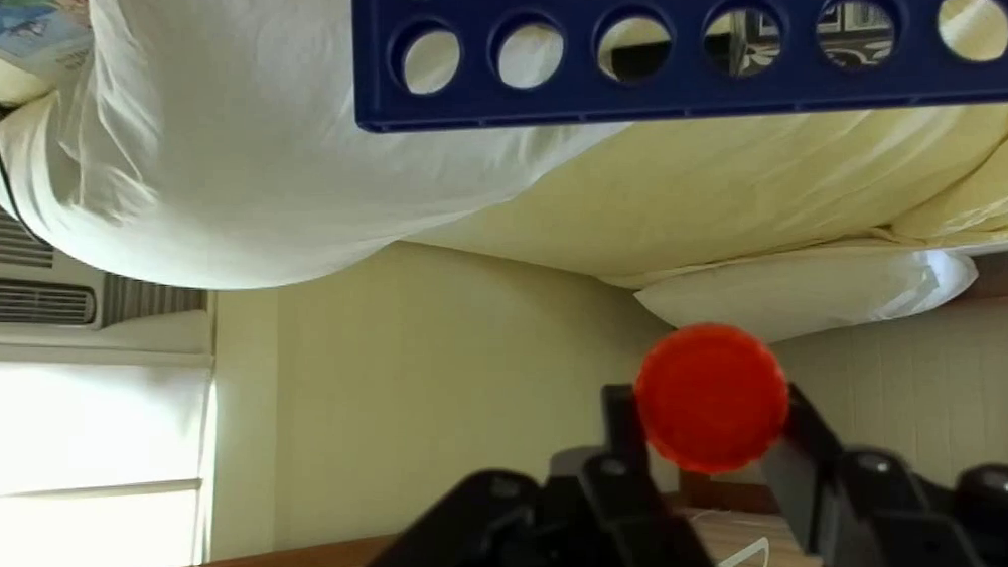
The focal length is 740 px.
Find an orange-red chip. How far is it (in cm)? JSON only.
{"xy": [713, 383], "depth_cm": 15.4}
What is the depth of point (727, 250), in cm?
155.0
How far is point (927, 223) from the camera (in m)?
1.272
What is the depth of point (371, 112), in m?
0.249
